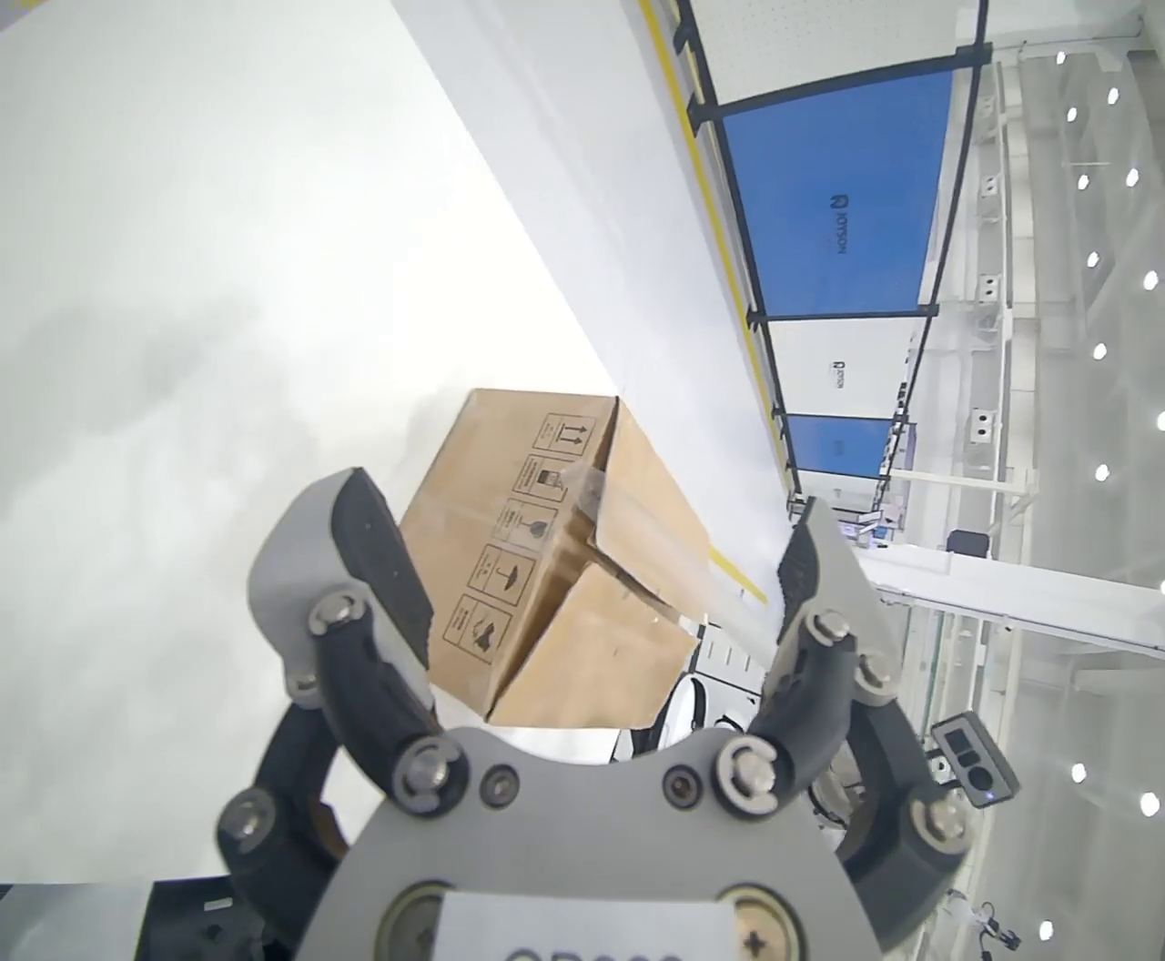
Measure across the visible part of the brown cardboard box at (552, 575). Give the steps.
Actual size: about 24.9 cm
Opposite edges: (543, 726), (563, 394)
Size in the image = sqrt((563 - 543)^2 + (726 - 394)^2) = 333 px
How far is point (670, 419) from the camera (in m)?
2.262
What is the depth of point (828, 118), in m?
1.808
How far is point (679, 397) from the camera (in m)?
2.317
